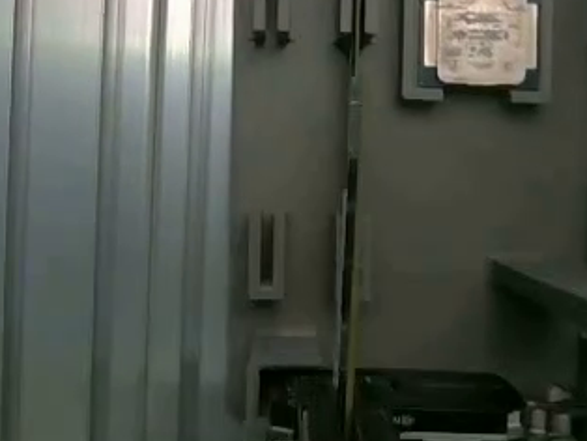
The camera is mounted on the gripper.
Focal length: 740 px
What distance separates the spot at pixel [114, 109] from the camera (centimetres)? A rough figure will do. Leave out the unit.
32
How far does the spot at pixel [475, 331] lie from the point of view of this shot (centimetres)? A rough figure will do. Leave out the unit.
33
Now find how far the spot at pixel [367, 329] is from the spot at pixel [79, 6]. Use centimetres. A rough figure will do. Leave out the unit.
19
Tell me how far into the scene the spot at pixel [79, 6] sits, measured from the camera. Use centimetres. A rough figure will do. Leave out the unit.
32
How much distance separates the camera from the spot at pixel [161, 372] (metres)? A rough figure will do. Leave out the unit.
0.33
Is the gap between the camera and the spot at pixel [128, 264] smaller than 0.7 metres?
Yes
